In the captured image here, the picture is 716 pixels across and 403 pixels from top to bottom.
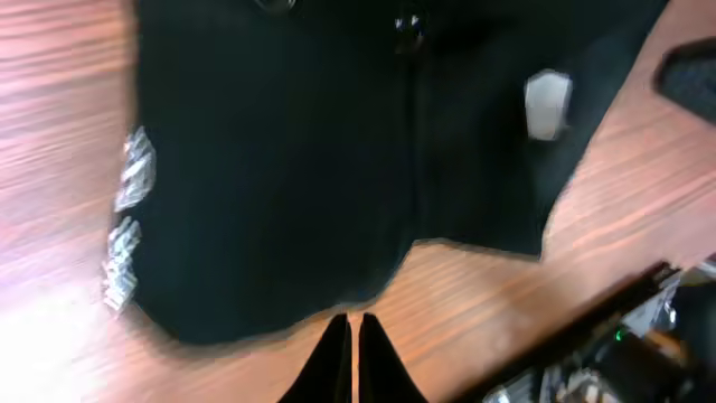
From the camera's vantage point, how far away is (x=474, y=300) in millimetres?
305

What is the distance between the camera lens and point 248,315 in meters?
0.205

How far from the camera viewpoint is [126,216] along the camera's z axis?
0.526 ft

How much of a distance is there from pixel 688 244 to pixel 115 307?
0.610 metres

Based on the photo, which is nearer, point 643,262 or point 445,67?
point 445,67

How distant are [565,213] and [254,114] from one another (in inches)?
10.78

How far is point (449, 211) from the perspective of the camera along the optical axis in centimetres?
21.5

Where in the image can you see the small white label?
[547, 104]

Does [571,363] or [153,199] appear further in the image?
[571,363]

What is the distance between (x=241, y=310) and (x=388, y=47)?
15.9cm

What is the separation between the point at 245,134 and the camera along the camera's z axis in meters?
0.165

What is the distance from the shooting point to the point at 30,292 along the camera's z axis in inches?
6.20

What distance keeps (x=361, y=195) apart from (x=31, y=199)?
144 millimetres

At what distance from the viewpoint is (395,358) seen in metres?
0.069

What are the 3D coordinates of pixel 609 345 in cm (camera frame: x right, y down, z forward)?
(27.1, 15.4, 38.9)

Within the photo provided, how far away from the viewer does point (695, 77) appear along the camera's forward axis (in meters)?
0.128

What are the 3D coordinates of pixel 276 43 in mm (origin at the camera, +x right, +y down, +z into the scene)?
(-35, -68, 154)

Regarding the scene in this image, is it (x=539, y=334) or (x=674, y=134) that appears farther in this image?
(x=539, y=334)
